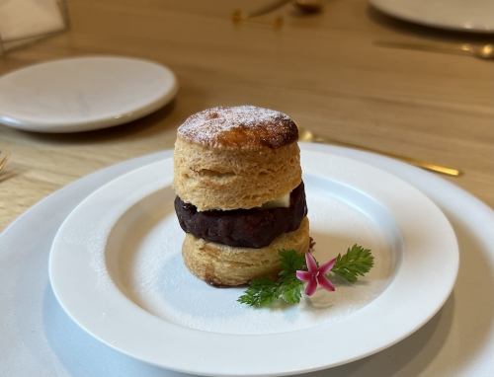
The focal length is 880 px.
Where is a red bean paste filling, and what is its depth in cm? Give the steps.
Location: (243, 222)
Edges: (181, 226), (305, 215)
Span in pixels = sqrt((305 - 181)**2 + (226 - 215)**2) = 124 px
True span ~ 5.4 cm
Depth = focal length * true span / span in pixels = 880 * 5.4 / 124 = 38.3 cm
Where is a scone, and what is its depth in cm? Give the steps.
Location: (239, 192)
Edges: (237, 108), (239, 283)
Span in pixels = sqrt((239 - 237)**2 + (283 - 108)**2) = 175 px
True span ~ 7.5 cm
Depth = focal length * true span / span in pixels = 880 * 7.5 / 175 = 37.7 cm
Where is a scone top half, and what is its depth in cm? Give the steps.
Location: (236, 158)
Edges: (174, 168), (297, 148)
Span in pixels = sqrt((297 - 174)**2 + (168 - 148)**2) = 125 px
True span ~ 5.3 cm
Depth = focal length * true span / span in pixels = 880 * 5.3 / 125 = 37.3 cm
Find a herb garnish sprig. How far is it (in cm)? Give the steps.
Location: (306, 273)
Edges: (238, 298), (372, 256)
Span in pixels = sqrt((372 - 238)**2 + (298 - 256)**2) = 140 px
True span ~ 6.0 cm
Depth = focal length * true span / span in pixels = 880 * 6.0 / 140 = 37.7 cm
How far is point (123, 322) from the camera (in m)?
0.336
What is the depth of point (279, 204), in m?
0.382
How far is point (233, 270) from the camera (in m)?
0.385
